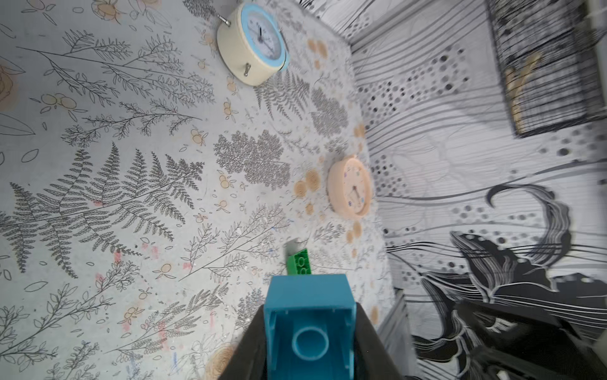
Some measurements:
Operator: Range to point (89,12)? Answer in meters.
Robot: roughly 0.20 meters
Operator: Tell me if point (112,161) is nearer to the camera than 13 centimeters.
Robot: no
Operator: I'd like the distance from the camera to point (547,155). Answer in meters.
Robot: roughly 0.48 meters
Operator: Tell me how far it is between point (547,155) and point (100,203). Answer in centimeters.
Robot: roughly 78 centimeters
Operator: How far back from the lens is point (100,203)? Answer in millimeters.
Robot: roughly 190 millimeters
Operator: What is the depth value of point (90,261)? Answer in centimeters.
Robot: roughly 18 centimeters
